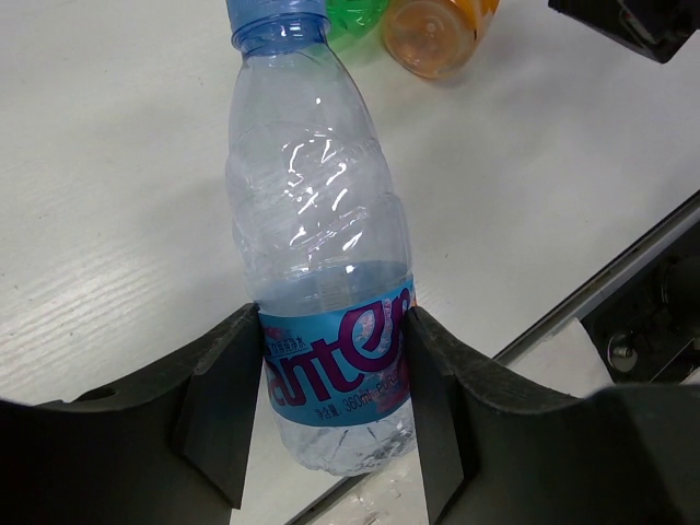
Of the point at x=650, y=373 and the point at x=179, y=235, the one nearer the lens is the point at x=179, y=235.
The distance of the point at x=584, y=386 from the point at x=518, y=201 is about 14.7cm.
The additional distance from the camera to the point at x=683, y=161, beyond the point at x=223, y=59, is 13.0cm.
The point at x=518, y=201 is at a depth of 32.2cm.
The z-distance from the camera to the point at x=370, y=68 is 29.4cm.
